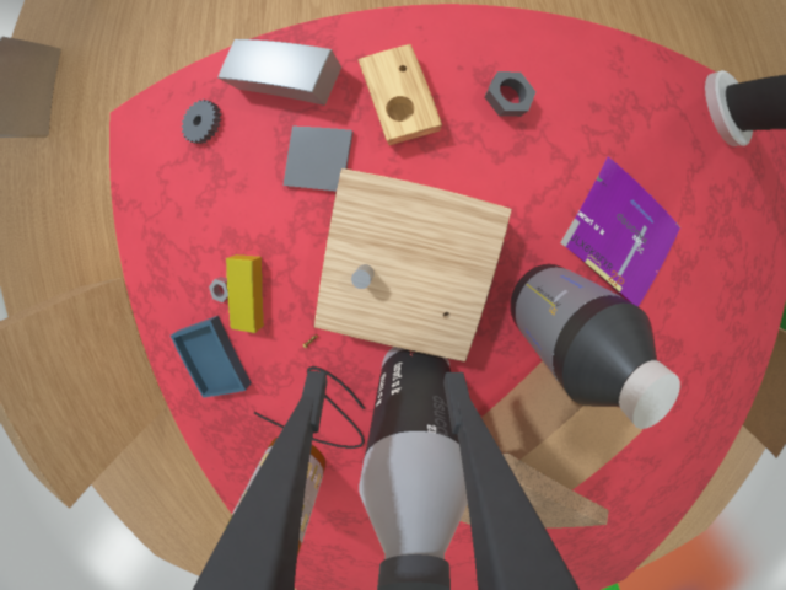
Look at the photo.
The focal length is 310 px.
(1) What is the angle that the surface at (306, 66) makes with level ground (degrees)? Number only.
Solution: 0
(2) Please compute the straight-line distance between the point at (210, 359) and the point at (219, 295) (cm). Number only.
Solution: 7.6
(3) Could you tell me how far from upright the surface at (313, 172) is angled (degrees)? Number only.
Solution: 90
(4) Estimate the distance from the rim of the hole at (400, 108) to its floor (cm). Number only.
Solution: 1.7
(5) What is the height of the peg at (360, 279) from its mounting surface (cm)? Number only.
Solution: 1.8
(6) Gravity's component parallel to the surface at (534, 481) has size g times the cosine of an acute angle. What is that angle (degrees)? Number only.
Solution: 32
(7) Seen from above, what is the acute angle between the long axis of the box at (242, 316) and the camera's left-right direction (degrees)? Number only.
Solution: 84
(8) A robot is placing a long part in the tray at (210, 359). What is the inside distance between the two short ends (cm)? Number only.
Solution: 6.8
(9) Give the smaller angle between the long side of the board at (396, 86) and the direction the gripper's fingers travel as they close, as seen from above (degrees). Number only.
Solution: 72
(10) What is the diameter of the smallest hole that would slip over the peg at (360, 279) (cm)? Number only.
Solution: 1.2
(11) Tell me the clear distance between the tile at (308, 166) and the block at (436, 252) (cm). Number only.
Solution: 0.5
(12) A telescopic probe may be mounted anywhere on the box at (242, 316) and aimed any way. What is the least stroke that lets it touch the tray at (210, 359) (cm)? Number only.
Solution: 2.2
